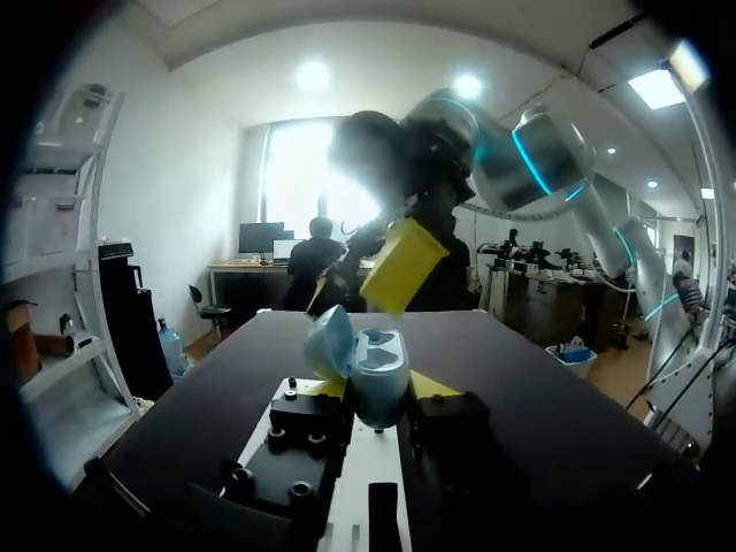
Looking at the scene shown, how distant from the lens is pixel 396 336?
0.380 ft

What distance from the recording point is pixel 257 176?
2.610 metres

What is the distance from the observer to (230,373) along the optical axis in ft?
1.066

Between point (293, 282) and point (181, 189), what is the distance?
4.835ft

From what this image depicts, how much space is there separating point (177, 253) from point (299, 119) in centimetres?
218.0

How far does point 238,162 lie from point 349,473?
3342mm

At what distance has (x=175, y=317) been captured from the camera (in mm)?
1602

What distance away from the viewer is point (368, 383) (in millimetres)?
94

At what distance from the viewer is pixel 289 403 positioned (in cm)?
7.6

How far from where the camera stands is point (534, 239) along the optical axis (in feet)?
8.187

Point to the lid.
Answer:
(328, 343)

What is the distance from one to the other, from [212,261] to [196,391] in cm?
250.5

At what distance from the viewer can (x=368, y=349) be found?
0.106m

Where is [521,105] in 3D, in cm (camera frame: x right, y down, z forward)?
(158.7, -196.3, 180.2)

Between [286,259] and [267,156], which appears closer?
[286,259]

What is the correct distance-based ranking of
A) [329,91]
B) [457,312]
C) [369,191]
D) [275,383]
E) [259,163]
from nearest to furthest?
[369,191] < [275,383] < [457,312] < [329,91] < [259,163]

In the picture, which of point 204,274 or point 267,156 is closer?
point 204,274

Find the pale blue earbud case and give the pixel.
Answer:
(377, 366)

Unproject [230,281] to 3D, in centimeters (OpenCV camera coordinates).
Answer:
(-169.7, -0.3, 240.0)
